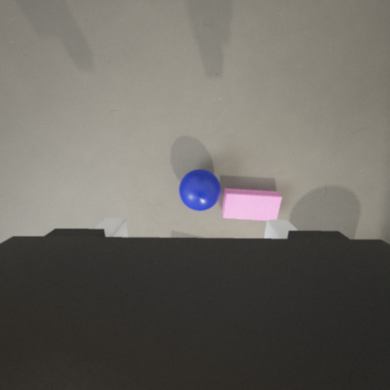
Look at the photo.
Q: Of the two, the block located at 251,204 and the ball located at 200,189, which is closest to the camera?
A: The ball
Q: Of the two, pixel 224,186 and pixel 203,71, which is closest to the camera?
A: Pixel 203,71
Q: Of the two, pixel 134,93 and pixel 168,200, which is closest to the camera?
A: Pixel 134,93
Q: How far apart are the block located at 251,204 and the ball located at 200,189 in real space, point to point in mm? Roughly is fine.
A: About 64 millimetres
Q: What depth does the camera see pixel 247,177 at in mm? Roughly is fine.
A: About 204 millimetres
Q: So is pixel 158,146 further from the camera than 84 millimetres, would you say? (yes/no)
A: Yes
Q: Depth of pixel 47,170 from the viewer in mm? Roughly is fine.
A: About 213 millimetres
